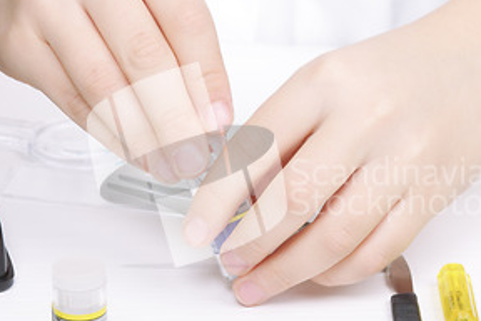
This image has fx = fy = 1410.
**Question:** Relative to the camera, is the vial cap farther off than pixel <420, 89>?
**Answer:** No

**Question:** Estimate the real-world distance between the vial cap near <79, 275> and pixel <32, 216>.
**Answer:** 12.6 cm

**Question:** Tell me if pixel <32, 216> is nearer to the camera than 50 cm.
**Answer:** No

